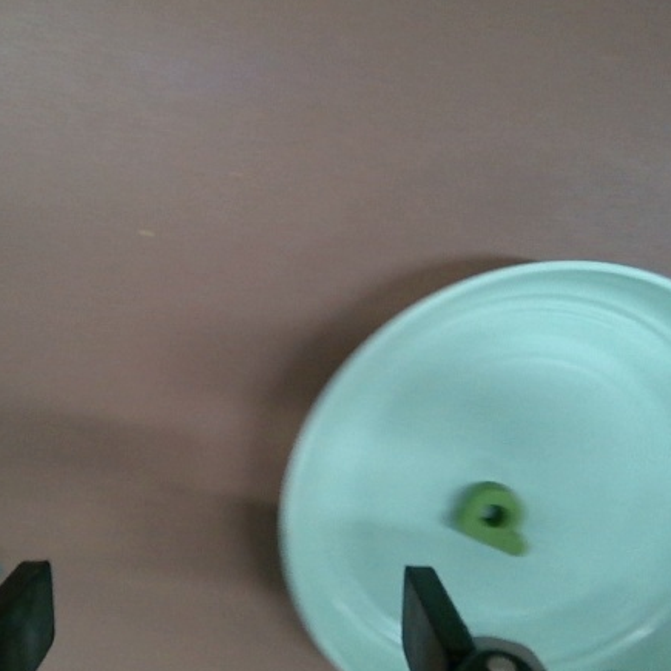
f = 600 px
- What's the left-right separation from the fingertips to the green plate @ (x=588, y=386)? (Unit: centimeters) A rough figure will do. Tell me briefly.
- Around 14 cm to the right.
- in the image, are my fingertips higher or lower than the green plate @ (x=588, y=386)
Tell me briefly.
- The fingertips are lower in the image.
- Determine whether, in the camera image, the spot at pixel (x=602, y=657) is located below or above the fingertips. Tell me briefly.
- In the camera image, the spot at pixel (x=602, y=657) is below the fingertips.
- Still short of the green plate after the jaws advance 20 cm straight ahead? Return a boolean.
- false
